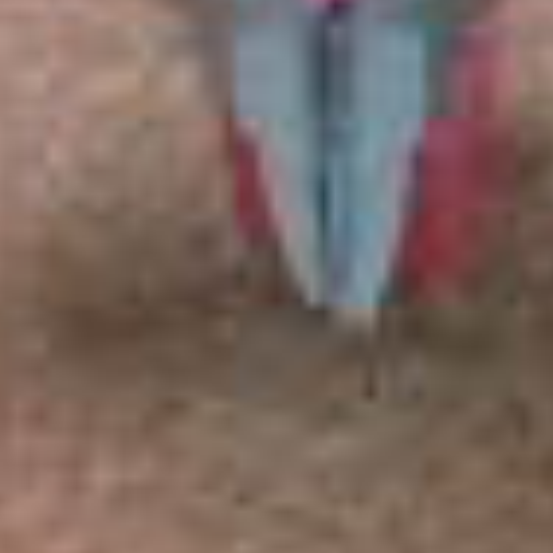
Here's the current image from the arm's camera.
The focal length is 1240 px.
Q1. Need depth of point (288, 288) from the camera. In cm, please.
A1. 20.4

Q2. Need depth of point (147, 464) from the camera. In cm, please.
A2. 18.9

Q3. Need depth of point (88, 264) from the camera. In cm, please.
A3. 21.2

